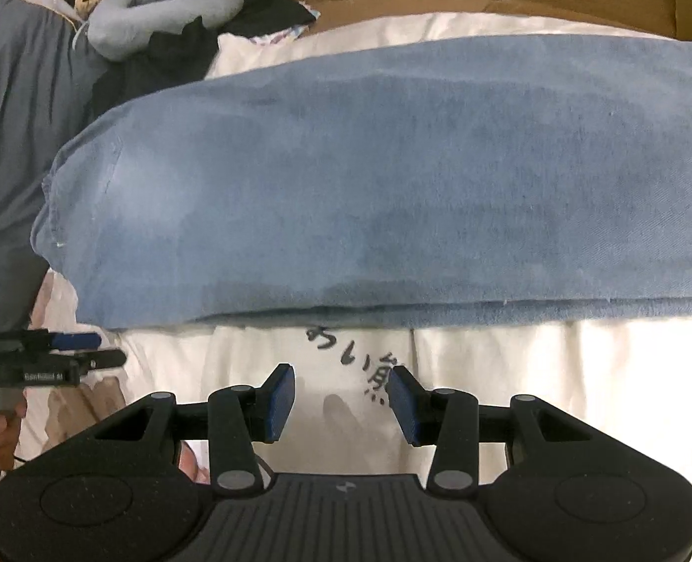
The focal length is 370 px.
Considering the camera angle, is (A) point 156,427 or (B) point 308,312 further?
(B) point 308,312

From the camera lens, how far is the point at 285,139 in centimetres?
25.8

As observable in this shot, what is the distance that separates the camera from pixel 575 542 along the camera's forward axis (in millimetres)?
39

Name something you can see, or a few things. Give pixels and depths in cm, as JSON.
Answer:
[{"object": "plush toy", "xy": [153, 3], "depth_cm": 39.3}]

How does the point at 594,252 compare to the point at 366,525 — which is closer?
the point at 366,525

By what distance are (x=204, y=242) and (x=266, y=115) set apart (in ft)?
0.38

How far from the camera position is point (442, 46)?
9.61 inches

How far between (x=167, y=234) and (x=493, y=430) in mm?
276

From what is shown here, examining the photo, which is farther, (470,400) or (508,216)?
(508,216)

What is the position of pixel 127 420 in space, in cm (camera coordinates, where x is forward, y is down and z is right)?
(7.7, 3.5, -5.5)

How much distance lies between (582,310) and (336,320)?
0.12m

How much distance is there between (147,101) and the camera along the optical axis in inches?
13.42

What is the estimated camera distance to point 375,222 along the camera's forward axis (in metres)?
0.20

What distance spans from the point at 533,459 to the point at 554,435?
21 mm

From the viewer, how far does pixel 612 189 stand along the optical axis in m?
0.15

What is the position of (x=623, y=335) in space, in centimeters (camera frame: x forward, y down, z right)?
(12.6, 2.2, 11.9)

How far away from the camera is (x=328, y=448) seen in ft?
0.54

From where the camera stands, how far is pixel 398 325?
0.17 meters
